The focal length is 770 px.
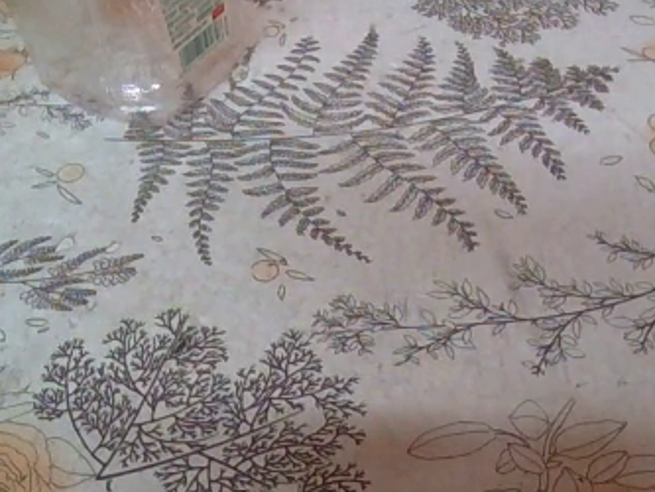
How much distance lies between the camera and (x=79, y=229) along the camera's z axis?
0.719 ft

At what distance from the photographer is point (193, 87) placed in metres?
0.246

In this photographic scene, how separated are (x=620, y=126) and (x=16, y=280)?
181 mm

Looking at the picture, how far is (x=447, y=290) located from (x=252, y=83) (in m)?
0.102

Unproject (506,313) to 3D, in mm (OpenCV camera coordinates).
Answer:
(45, 17, 193)

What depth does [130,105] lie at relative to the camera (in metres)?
0.248

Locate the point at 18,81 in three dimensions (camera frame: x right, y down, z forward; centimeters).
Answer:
(-10.5, -5.5, 26.3)

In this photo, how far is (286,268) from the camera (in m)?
0.206

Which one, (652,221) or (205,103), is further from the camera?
(205,103)

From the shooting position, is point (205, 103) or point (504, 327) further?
point (205, 103)

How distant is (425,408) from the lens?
0.177 meters

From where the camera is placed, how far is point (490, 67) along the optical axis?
0.834ft

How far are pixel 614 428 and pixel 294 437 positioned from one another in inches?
2.89

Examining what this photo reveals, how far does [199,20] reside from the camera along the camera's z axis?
233mm

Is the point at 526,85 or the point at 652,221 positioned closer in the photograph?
the point at 652,221

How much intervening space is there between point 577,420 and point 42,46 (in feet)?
0.621

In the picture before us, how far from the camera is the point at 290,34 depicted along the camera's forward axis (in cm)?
27.2

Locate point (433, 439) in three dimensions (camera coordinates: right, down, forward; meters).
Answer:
(0.024, 0.044, 0.172)

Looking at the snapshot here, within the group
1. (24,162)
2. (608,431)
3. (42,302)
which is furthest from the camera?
(24,162)

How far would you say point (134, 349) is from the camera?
19.2 cm

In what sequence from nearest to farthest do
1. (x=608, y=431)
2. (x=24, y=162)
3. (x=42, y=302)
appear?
(x=608, y=431), (x=42, y=302), (x=24, y=162)

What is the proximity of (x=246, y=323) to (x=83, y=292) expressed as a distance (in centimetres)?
4.6

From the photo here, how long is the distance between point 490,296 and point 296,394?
0.185 ft
